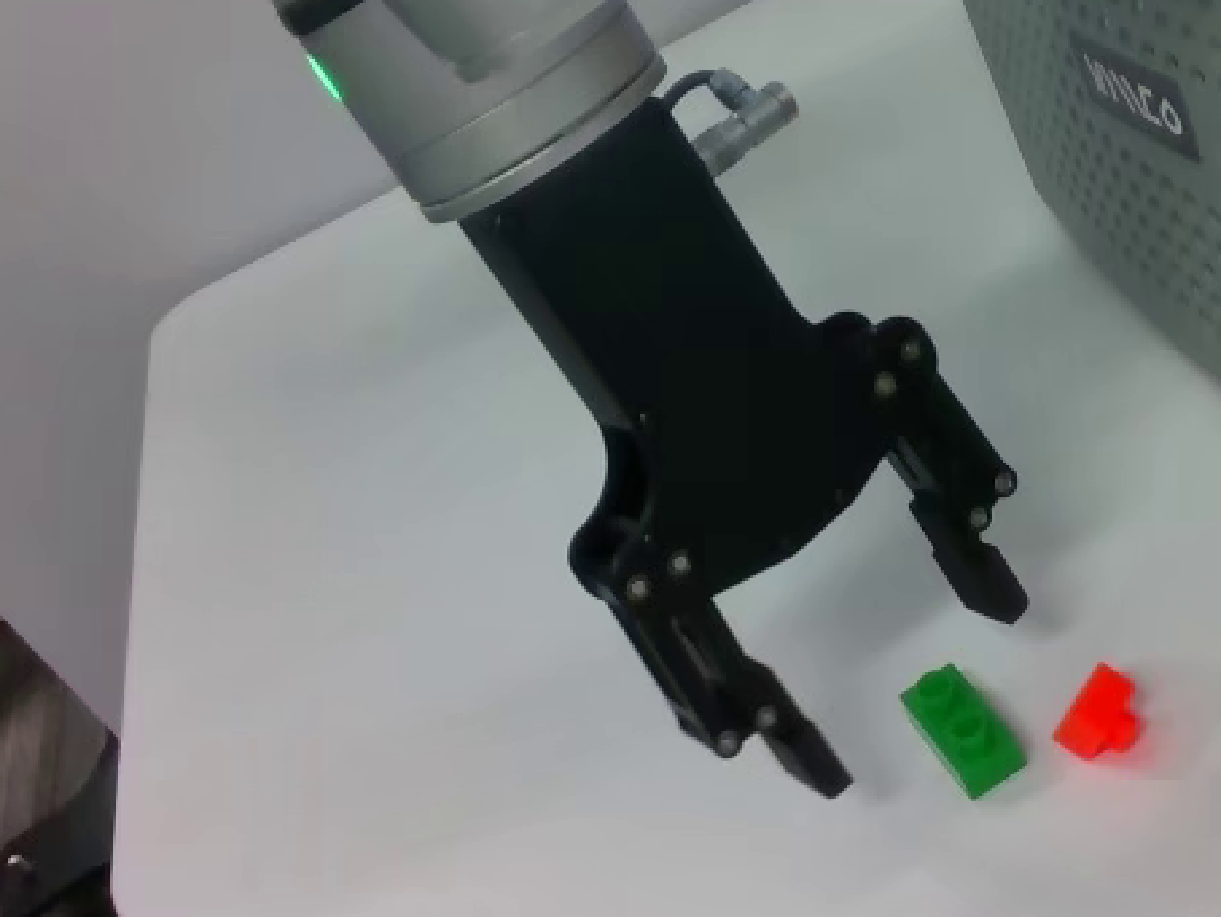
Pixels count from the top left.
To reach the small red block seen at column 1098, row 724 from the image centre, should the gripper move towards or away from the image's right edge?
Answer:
towards
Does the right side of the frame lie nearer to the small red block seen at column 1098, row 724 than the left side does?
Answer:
yes
